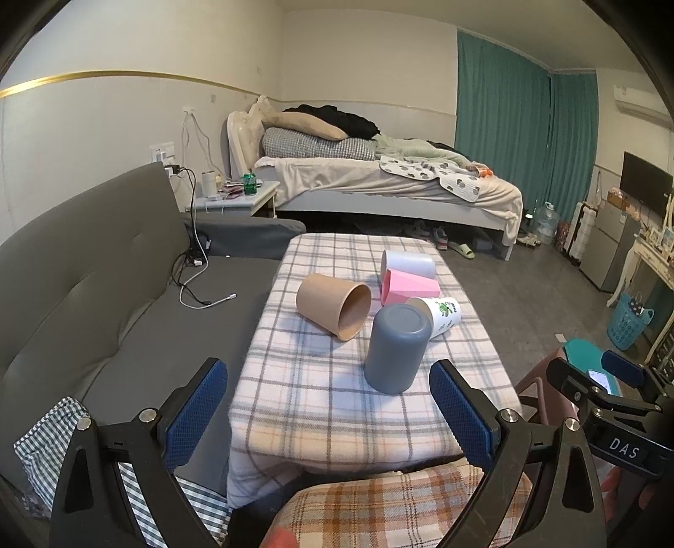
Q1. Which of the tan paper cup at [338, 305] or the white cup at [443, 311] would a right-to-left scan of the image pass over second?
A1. the tan paper cup

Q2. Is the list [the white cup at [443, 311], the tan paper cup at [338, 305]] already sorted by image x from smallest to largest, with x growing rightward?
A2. no

